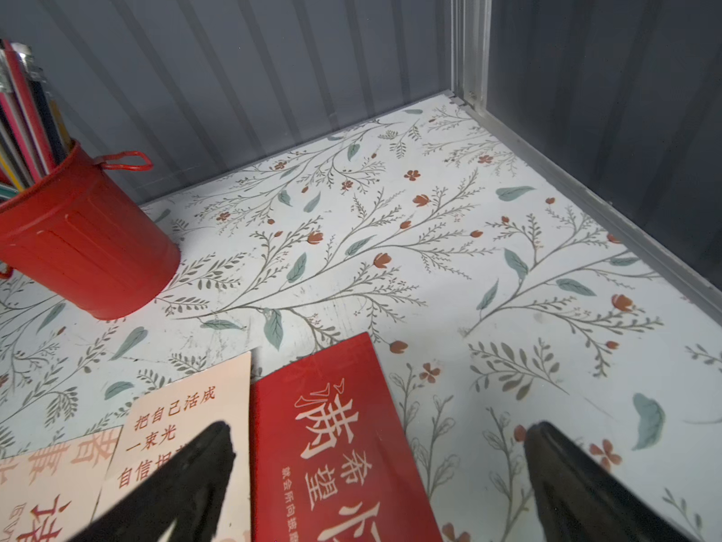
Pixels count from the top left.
<question>Along the gripper's axis, how far is the red pencil cup ahead of the jaws?
1) 1327 millimeters
2) 300 millimeters
3) 631 millimeters
4) 143 millimeters</question>
<answer>4</answer>
<question>Along the gripper's axis, how far is the red postcard at x=338, y=480 ahead of the jaws?
1) 34 millimeters
2) 22 millimeters</question>
<answer>1</answer>
<question>Along the gripper's axis, how far is the peach card at x=37, y=499 ahead of the jaws?
1) 30 millimeters
2) 43 millimeters</question>
<answer>2</answer>
<question>How far is the red postcard at x=338, y=480 displaced vertically from the end effector's aim, in the end effector frame?
1) 79 millimeters down
2) 79 millimeters up</question>
<answer>1</answer>
<question>In the image from the wrist camera, what shift lines the gripper up on the red pencil cup?
1) 229 millimeters right, 10 millimeters up
2) 229 millimeters left, 10 millimeters up</question>
<answer>2</answer>
<question>lateral offset of the peach card at x=37, y=499 from the gripper fingers?
1) 215 millimeters left
2) 215 millimeters right</question>
<answer>1</answer>
<question>How much lateral travel brings the tool tip in line with the red postcard at x=338, y=480?
1) 25 millimeters left
2) 25 millimeters right</question>
<answer>1</answer>
<question>Going by the picture from the wrist, should the gripper shift up or shift down to point at the peach card at x=37, y=499?
1) up
2) down</question>
<answer>2</answer>
